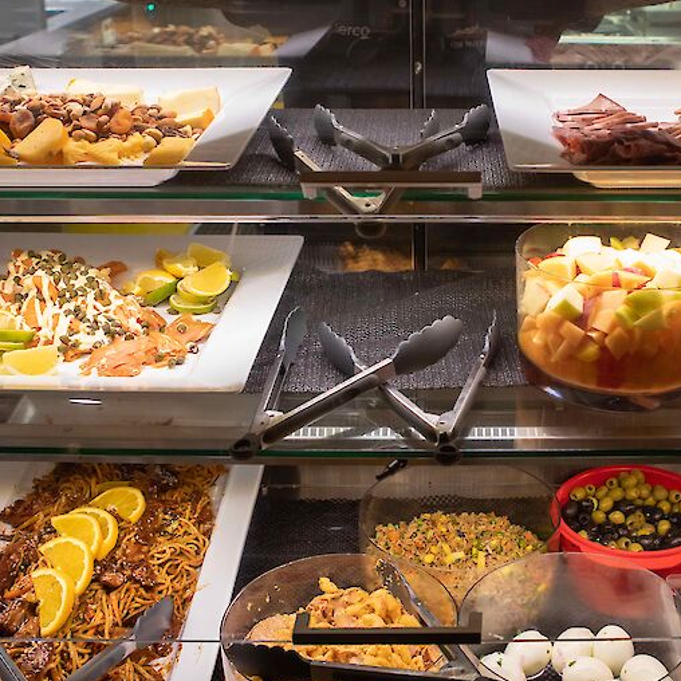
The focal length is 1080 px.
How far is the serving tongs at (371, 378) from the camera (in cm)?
133.2
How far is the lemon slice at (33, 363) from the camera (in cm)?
138.1
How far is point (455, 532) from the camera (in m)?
1.645
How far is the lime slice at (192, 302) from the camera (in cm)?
147.2
